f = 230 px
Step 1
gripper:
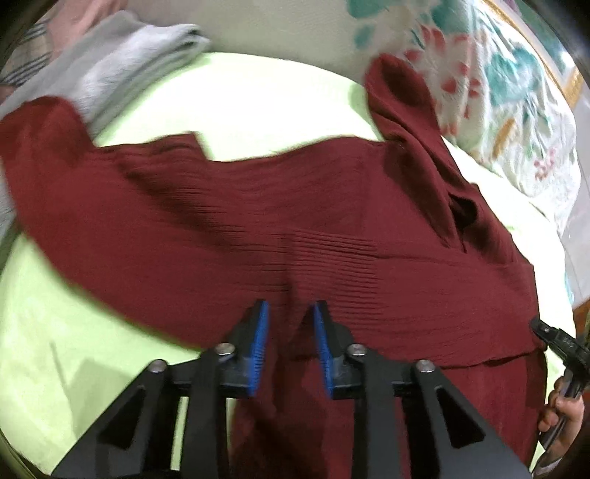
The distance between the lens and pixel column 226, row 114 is 20.7cm.
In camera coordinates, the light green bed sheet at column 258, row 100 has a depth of 22.7cm.
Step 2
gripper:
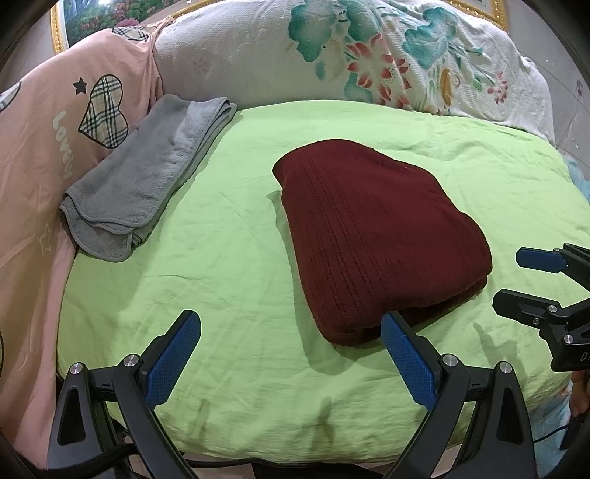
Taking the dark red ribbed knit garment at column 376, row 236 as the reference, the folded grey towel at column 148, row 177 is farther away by 17.4cm.
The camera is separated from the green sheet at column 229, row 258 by 28.9cm.
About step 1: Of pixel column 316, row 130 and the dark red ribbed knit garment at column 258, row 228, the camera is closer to the dark red ribbed knit garment at column 258, row 228.
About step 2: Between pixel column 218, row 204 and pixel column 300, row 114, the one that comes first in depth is pixel column 218, row 204.
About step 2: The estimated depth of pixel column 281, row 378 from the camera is 19.0cm.
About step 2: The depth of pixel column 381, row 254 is 17.8cm.
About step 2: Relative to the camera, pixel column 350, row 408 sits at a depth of 16.4cm.
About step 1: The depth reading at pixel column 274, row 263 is 14.8cm.
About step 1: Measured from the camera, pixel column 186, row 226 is 14.4cm away.
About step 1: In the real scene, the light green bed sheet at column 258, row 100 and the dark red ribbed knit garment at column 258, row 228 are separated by 17.7cm, point to point.
